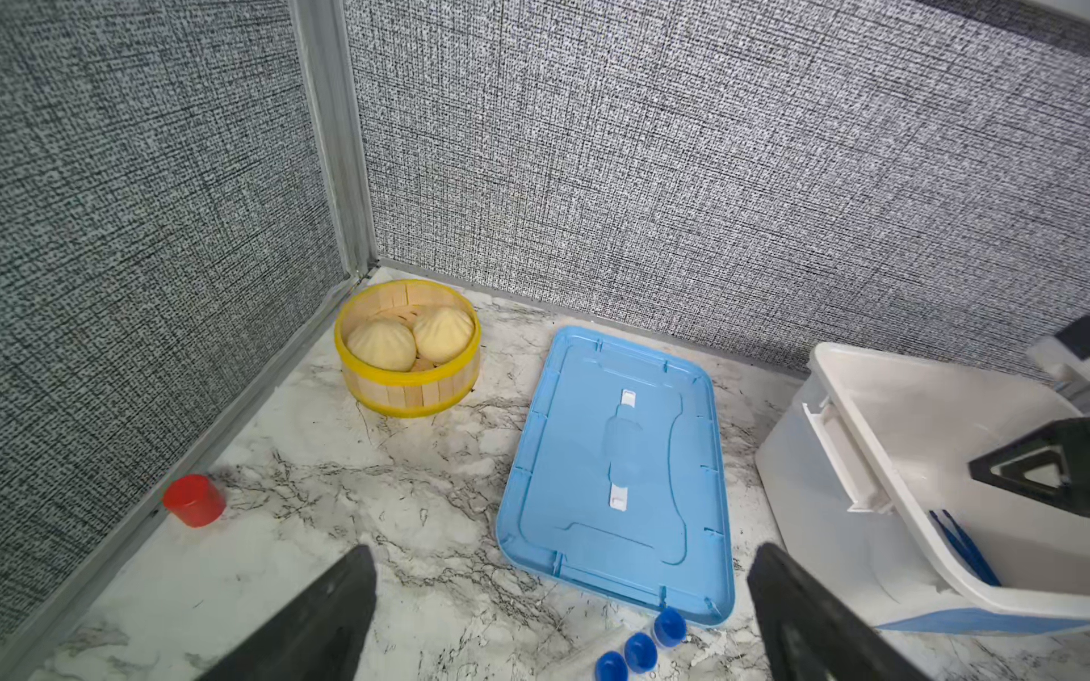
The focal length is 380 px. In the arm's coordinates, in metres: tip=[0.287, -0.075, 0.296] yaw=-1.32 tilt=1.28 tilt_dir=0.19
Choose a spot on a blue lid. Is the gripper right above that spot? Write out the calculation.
Blue lid: at (611, 518)
Where the gripper would land: below the image
Error right in the image ≈ 0.120 m
Error up in the image ≈ 0.145 m
Image right, in the arm's axes = (cos(yaw), sin(yaw)) = (cos(-1.32), sin(-1.32)) = (0.248, -0.969)
Image up, in the arm's axes = (-sin(yaw), cos(yaw)) = (0.969, 0.248)
Move = error right * image right + error up * image up = 0.120 * (0.248, -0.969) + 0.145 * (0.969, 0.248) = (0.170, -0.080) m
Target = tip + move = (0.287, -0.075) + (0.170, -0.080) = (0.457, -0.155) m
Distance to move = sqrt(0.170^2 + (-0.080)^2) = 0.188 m
Lined up (within 0.02 m)? 0.188 >= 0.02, so no
